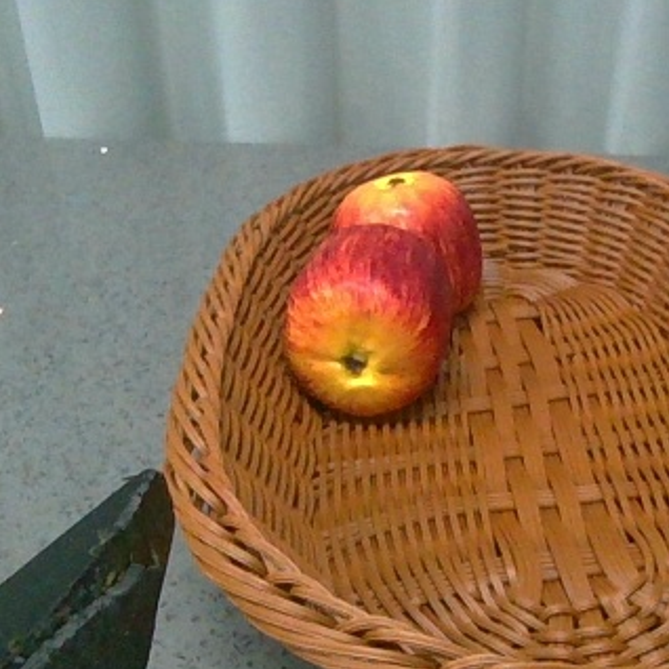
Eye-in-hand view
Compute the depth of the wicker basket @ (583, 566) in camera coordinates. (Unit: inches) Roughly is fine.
approximately 11in
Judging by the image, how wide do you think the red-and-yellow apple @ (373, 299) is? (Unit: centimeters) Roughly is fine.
approximately 6cm
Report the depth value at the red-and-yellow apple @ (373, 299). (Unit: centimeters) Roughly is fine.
approximately 30cm
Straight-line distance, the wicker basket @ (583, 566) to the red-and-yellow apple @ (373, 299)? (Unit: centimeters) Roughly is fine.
approximately 12cm
